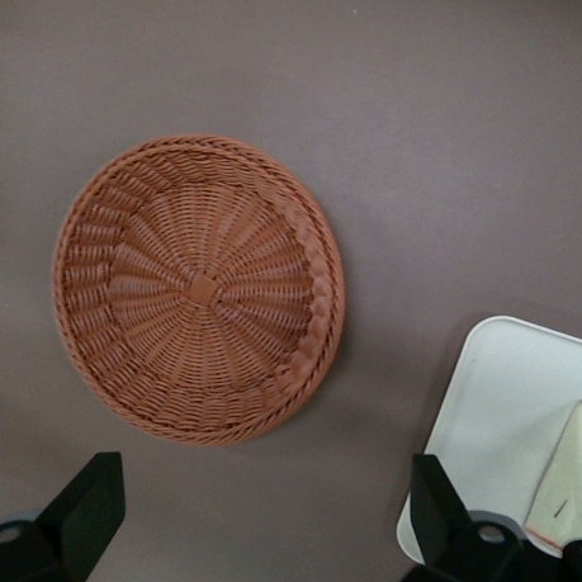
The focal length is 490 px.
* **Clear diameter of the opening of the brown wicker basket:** 0.274 m
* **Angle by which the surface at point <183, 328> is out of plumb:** 89°
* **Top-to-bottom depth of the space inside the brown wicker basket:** 0.044 m
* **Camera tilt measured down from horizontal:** 77°
